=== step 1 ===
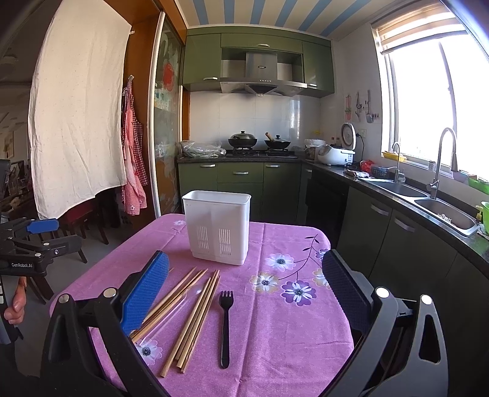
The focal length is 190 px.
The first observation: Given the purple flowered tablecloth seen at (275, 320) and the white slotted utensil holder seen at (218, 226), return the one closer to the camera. The purple flowered tablecloth.
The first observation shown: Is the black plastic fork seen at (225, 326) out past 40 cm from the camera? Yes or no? No.
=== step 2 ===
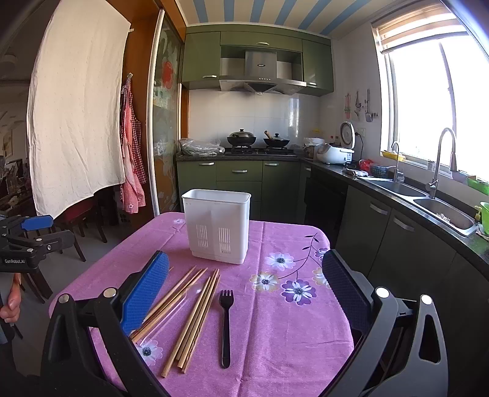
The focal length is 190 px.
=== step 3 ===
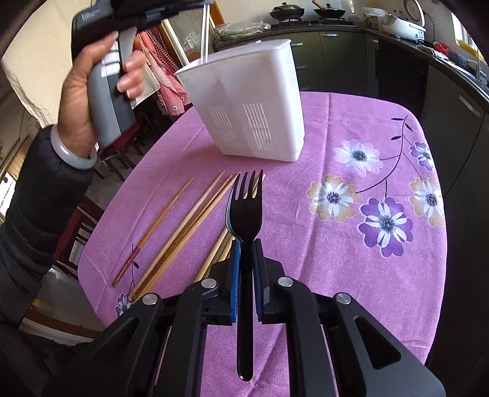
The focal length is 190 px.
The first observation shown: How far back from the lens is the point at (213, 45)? 154.4 cm.
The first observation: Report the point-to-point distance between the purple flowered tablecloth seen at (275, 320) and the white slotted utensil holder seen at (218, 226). 22.2 cm.
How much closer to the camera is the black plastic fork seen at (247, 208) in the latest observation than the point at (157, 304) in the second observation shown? 14.6 cm.
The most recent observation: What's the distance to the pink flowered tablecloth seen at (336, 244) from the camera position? 17.3 cm.
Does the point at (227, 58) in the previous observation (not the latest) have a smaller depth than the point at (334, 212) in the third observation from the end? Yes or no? No.
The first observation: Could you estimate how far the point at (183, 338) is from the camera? 22.9 cm.
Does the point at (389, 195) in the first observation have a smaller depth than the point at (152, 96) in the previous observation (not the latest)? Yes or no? Yes.
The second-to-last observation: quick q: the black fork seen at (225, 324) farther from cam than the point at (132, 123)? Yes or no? No.
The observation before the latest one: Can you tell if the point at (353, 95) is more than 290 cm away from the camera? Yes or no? No.
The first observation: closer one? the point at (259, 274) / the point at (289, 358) The point at (289, 358).
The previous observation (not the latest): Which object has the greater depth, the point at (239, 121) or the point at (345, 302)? The point at (239, 121).
